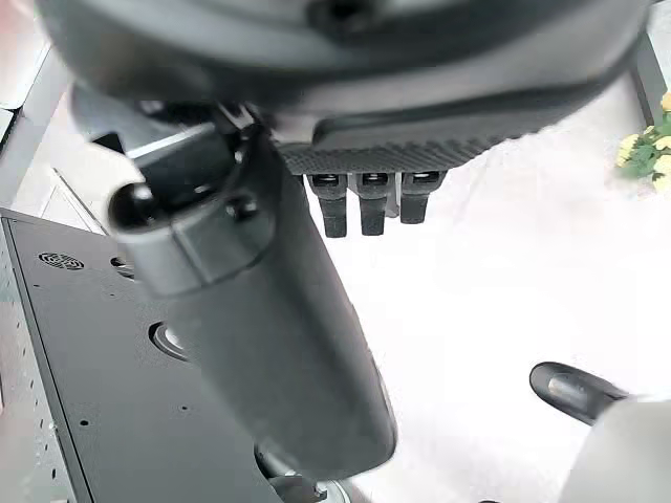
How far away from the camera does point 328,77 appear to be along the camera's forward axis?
0.179 ft

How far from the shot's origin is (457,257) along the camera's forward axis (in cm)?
62.9

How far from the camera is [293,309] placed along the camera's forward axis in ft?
0.214

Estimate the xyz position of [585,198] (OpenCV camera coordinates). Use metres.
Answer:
(0.462, -0.113, 0.575)

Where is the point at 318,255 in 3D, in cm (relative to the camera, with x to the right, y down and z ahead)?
(-0.4, -0.1, 7.1)

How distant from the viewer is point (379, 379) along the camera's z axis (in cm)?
9.1

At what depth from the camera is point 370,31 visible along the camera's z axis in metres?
0.049

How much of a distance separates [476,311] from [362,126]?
58.5cm

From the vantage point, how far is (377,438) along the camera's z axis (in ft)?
0.286

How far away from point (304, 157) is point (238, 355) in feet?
0.184

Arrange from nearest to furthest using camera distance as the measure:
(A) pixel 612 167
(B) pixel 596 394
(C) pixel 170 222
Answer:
(C) pixel 170 222, (B) pixel 596 394, (A) pixel 612 167

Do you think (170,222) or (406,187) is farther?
(406,187)

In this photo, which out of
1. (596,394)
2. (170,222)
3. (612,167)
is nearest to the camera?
(170,222)

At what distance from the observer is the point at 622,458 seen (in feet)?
0.547

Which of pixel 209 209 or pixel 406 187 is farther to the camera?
pixel 406 187

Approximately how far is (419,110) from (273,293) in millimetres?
47

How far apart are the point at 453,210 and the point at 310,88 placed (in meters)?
0.656

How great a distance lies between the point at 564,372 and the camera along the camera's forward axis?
0.148 metres

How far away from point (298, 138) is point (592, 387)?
0.520 feet

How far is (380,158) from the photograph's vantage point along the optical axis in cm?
9.4

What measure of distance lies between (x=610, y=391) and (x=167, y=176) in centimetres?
18.1

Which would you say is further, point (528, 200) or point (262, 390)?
point (528, 200)

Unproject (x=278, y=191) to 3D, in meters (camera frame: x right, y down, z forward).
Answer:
(-0.011, -0.014, 0.063)
